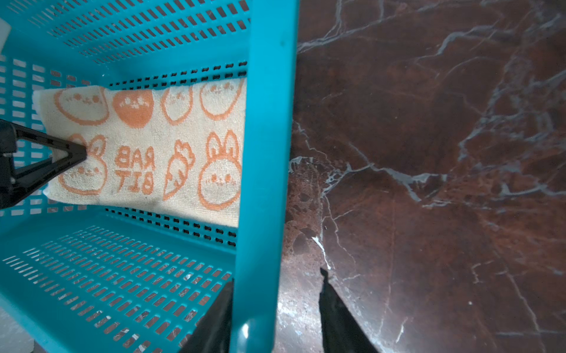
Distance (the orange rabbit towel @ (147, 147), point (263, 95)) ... 20 cm
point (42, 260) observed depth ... 20 cm
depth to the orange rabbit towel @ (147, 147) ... 21 cm
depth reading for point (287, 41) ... 6 cm
